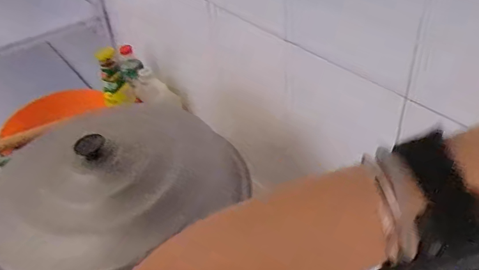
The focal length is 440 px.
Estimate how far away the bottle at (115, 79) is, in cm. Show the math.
Opposite edges: (99, 49), (122, 104)
Real span: about 11.9 cm
Apparent span = sqrt((122 - 99)^2 + (104 - 49)^2) = 60 px
Depth = focal length * real span / apparent span = 440 * 11.9 / 60 = 87.3 cm
